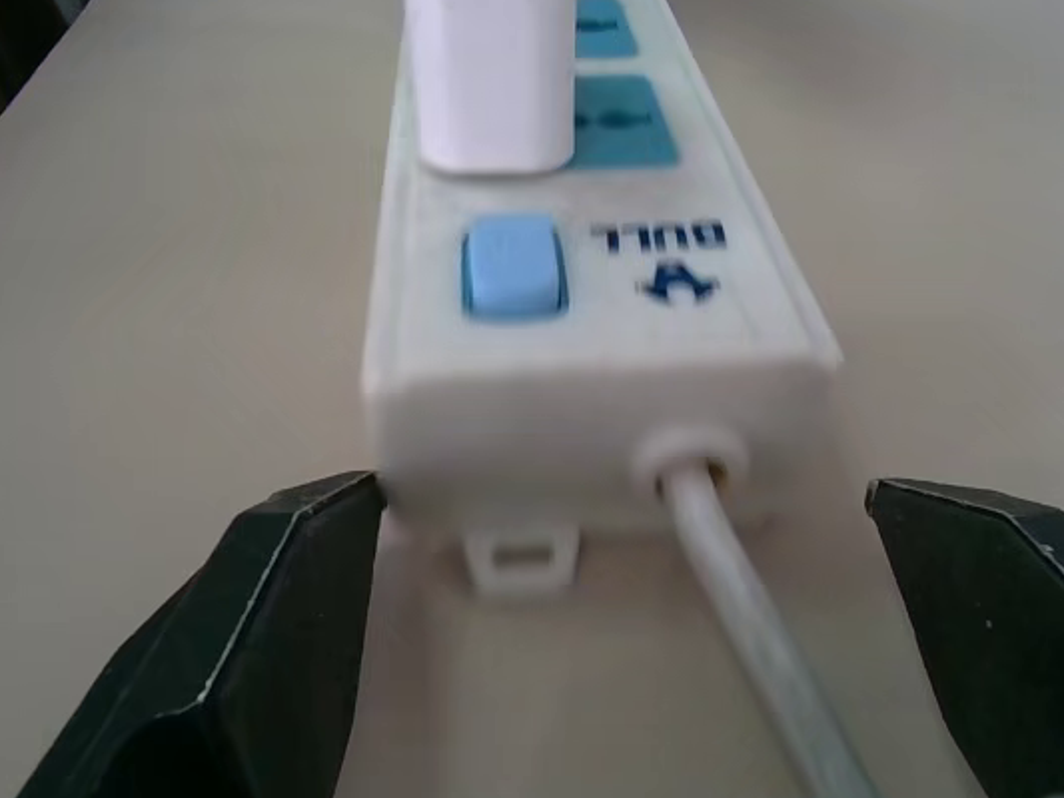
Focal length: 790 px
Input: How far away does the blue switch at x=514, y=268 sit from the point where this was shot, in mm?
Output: About 97 mm from the camera.
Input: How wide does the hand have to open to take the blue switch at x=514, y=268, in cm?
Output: 1.2 cm, roughly.
